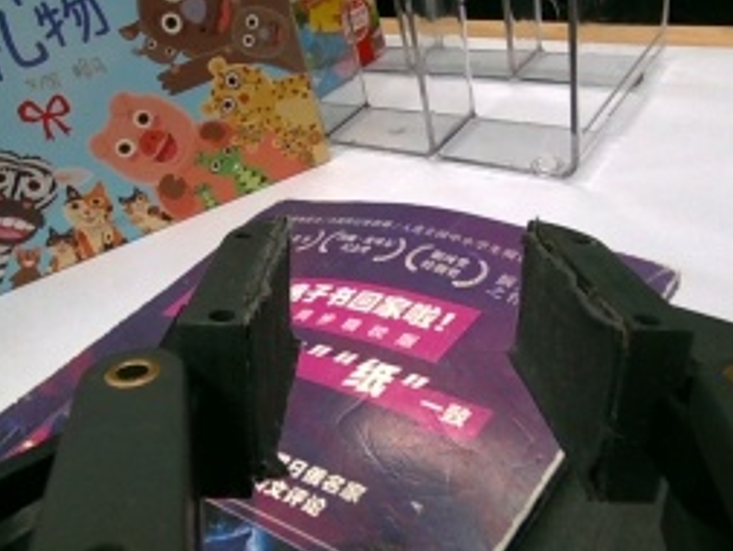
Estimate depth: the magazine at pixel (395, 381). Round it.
It's 17 centimeters away.
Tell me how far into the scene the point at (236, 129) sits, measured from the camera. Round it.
Roughly 34 centimeters from the viewpoint.
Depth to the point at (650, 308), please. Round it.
8 centimeters from the camera.
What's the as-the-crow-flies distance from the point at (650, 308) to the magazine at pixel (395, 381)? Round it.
About 10 centimeters, straight-line.
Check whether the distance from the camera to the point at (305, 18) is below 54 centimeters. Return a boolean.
true
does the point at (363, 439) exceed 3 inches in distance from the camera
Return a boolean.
true
